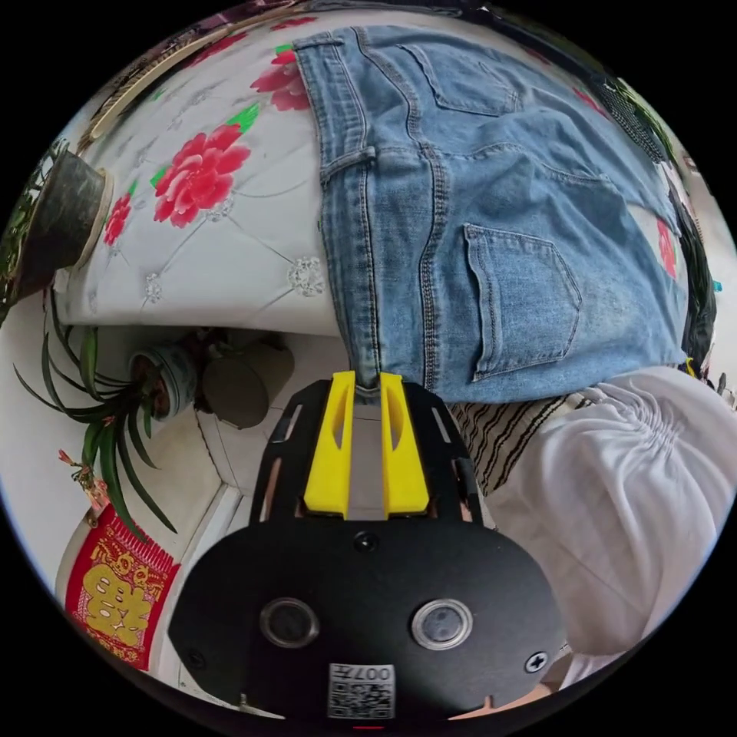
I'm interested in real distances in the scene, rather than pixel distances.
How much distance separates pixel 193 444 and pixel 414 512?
1.694 m

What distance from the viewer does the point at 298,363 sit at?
1064 millimetres

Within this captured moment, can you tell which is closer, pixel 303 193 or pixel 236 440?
pixel 303 193

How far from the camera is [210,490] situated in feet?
4.184

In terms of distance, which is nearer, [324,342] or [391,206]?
[391,206]

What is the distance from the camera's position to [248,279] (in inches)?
6.57

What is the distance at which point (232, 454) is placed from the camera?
128.7cm

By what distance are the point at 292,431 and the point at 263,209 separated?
0.625ft

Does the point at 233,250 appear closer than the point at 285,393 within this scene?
Yes

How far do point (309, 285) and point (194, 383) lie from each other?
2.520 feet

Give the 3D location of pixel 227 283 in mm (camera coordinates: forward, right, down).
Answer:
(167, -136, -85)

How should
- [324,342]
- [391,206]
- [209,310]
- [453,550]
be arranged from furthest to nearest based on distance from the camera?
[324,342] → [209,310] → [391,206] → [453,550]

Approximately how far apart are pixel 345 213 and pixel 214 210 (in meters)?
0.138

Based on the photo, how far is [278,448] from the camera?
0.075 meters

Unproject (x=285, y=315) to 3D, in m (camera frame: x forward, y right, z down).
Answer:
(0.191, -0.081, -0.055)

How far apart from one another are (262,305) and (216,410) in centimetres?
78.6

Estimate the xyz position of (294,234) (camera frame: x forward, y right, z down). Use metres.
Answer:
(0.155, -0.066, -0.118)

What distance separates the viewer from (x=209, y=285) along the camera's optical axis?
165mm

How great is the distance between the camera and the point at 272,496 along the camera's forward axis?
6.0cm

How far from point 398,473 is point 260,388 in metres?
0.747

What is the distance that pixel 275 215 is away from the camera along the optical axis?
0.148 m

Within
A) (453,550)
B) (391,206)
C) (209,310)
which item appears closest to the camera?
(453,550)

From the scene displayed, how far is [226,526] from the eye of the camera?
1.199 meters
